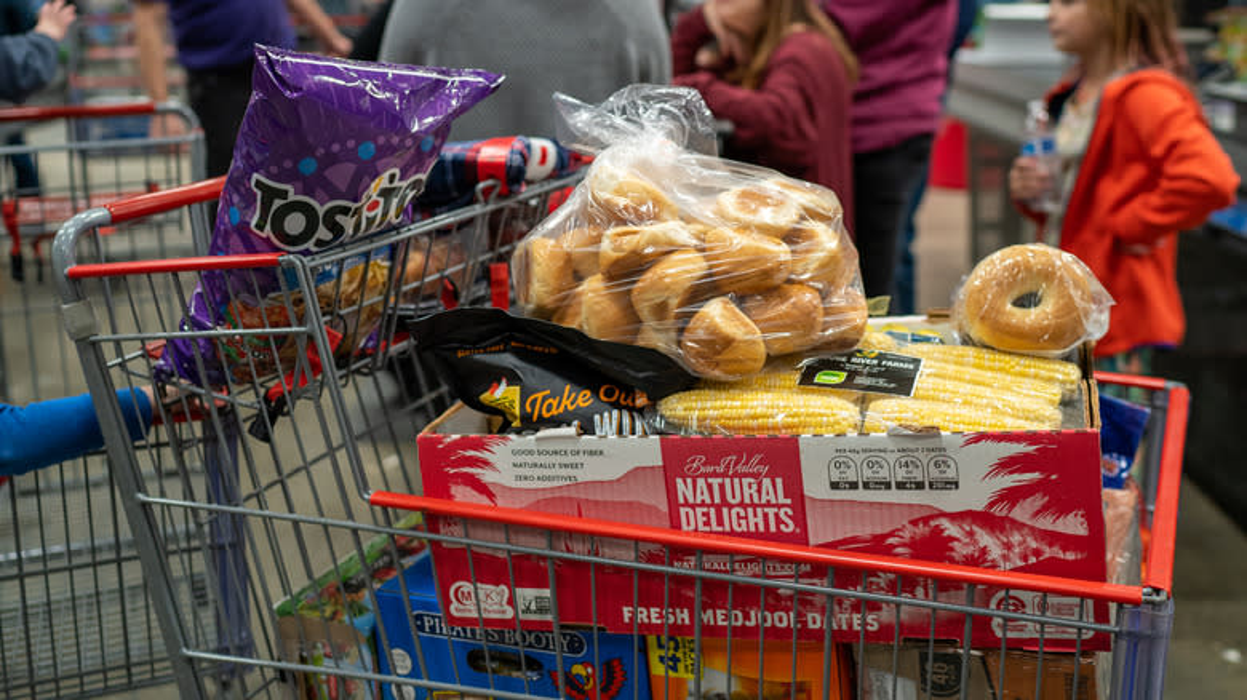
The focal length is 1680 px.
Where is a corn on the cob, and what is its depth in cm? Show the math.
Location: (929, 390)
Opposite edges: (702, 384), (1060, 397)
Size in pixels = sqrt((1060 - 702)^2 + (397 - 384)^2) = 358 px
Physical size: about 27.7 cm
Distance from the camera = focal length * physical size / size in pixels = 1680 * 27.7 / 358 = 130.0 cm
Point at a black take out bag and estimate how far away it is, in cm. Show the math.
Location: (542, 371)
Opposite edges: (414, 342), (689, 387)
Size in pixels = sqrt((689 - 414)^2 + (387 - 342)^2) = 279 px
Physical size: about 22.0 cm
Distance from the camera = focal length * physical size / size in pixels = 1680 * 22.0 / 279 = 132.5 cm
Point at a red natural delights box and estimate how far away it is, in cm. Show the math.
Location: (777, 505)
Opposite edges: (432, 525), (1103, 529)
Size in pixels = sqrt((1103 - 432)^2 + (529 - 525)^2) = 671 px
Physical size: about 50.1 cm
Distance from the camera = focal length * physical size / size in pixels = 1680 * 50.1 / 671 = 125.4 cm
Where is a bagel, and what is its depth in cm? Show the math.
Location: (1027, 301)
Opposite edges: (953, 306), (1092, 296)
Size in pixels = sqrt((1092 - 953)^2 + (306 - 296)^2) = 139 px
Physical size: about 11.4 cm
Distance from the camera = focal length * physical size / size in pixels = 1680 * 11.4 / 139 = 137.8 cm
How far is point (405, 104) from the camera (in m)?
1.270
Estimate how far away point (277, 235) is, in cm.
129.0
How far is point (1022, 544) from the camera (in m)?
1.226
